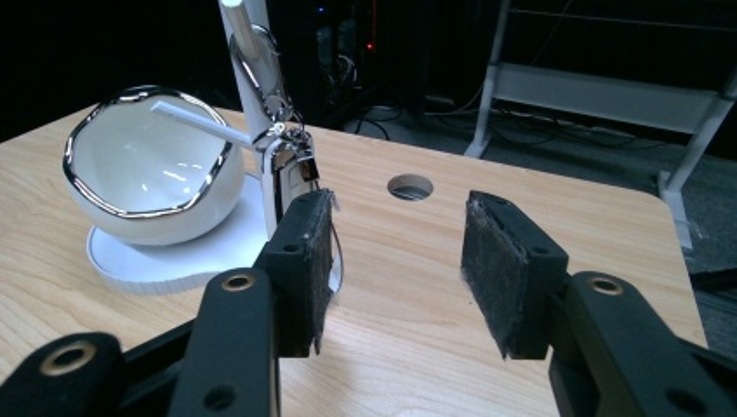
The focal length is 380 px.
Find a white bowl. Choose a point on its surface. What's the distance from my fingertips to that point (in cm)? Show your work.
Where the fingertips would meet: at (397, 230), depth ≈ 11.2 cm
White bowl: at (152, 171), depth ≈ 35.0 cm
Ahead = object depth - fingertip depth = 35.0 - 11.2 = 23.8 cm
Right of the fingertips ≈ -20.9 cm
Down from the fingertips ≈ -4.1 cm
Total distance = sqrt(ahead^2 + right^2 + down^2) = sqrt(23.8^2 + (-20.9)^2 + (-4.1)^2) = 31.9 cm
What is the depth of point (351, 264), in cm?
32.4
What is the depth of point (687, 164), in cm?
131.1
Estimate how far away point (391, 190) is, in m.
0.43
